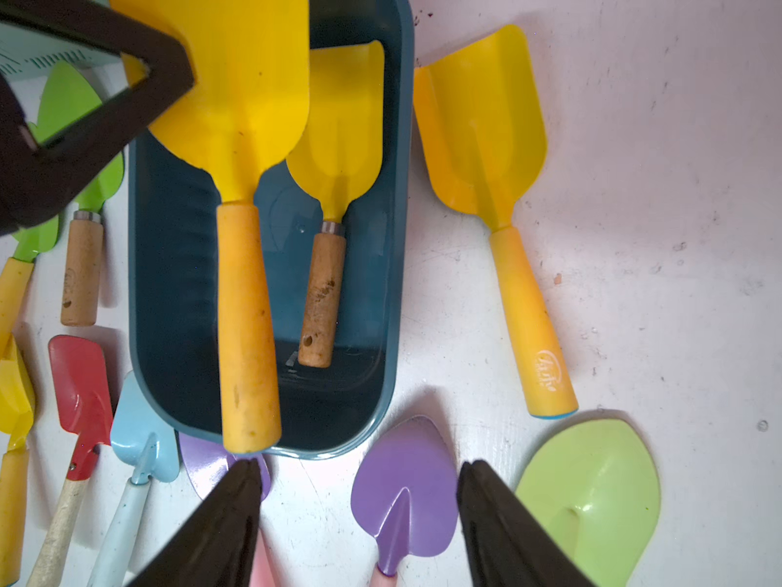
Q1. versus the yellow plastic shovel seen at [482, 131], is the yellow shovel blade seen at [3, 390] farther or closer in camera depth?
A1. farther

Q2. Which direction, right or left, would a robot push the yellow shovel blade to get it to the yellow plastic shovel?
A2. right

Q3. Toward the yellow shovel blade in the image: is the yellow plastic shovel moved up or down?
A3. down

